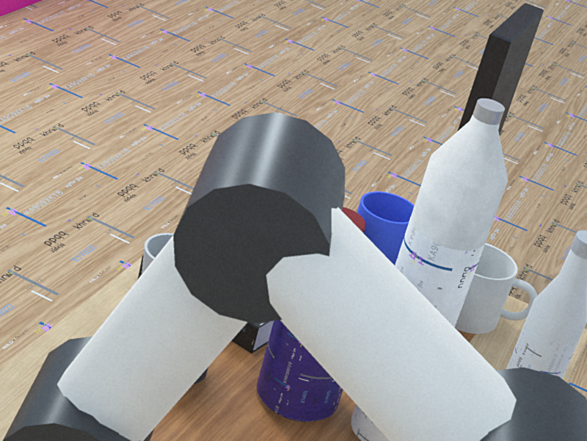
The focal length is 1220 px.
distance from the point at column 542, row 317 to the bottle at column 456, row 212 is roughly 14 centimeters
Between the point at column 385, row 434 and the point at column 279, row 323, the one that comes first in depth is the point at column 385, row 434.
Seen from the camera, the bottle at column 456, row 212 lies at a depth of 131 centimeters.
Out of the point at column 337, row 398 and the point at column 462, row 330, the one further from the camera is the point at column 462, row 330.
